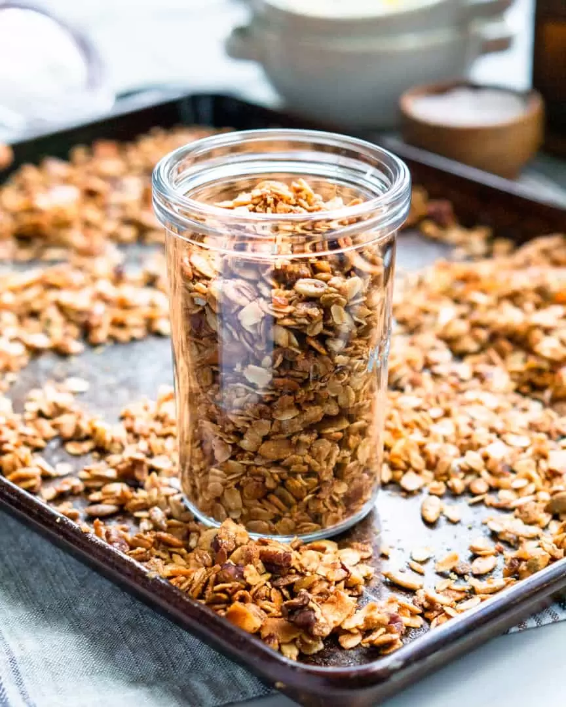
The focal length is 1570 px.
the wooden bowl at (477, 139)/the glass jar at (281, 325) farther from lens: wooden bowl
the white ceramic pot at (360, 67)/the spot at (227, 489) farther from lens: white ceramic pot at (360, 67)
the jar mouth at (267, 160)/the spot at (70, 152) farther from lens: spot at (70, 152)
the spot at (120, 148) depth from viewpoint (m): 1.042
